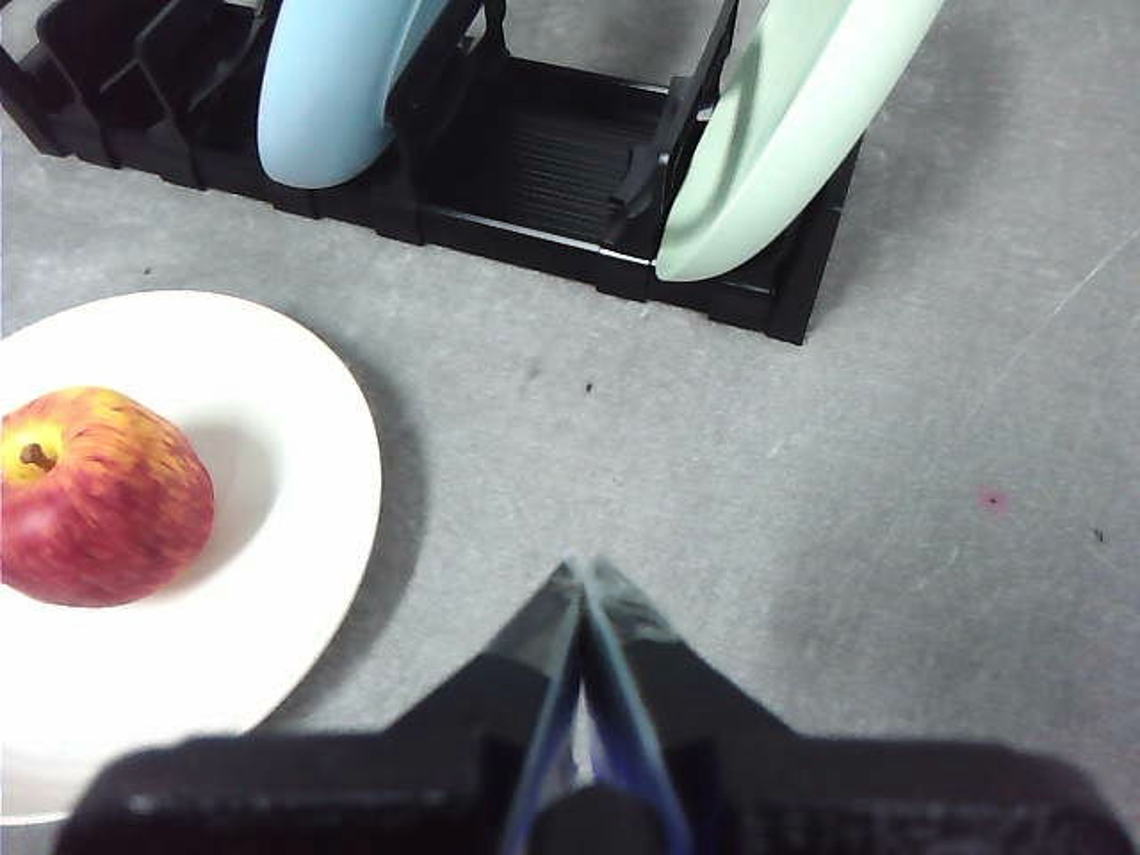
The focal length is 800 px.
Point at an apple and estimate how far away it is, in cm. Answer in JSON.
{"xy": [95, 497], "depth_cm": 24.4}
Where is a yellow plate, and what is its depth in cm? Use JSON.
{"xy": [269, 590], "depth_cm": 29.1}
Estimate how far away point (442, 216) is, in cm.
35.6
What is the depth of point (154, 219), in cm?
39.2
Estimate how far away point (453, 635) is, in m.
0.288
